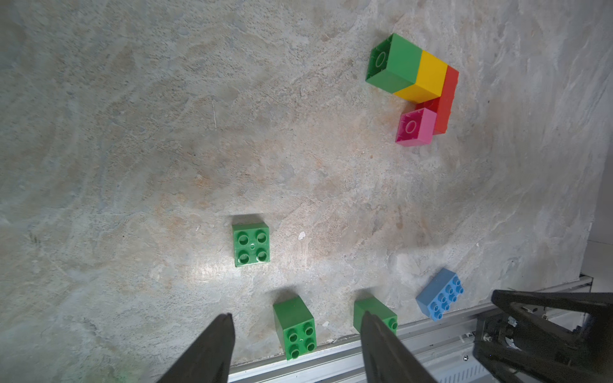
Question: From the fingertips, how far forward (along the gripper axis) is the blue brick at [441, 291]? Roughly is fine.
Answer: Roughly 15 centimetres.

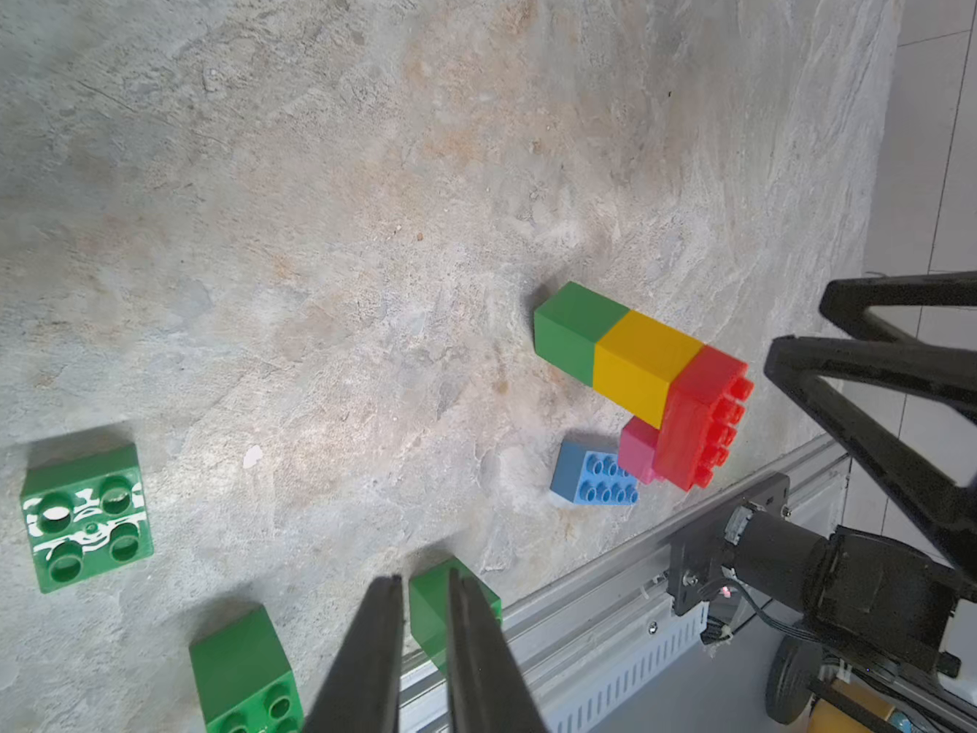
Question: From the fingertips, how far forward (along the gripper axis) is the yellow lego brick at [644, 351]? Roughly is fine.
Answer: Roughly 14 centimetres.

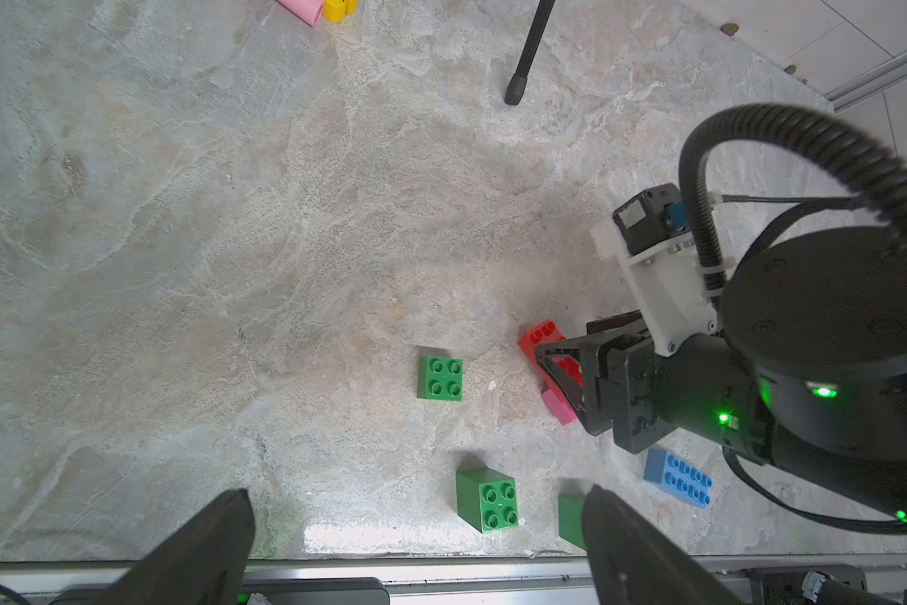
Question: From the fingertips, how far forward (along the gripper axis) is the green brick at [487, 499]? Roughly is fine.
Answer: Roughly 11 centimetres.

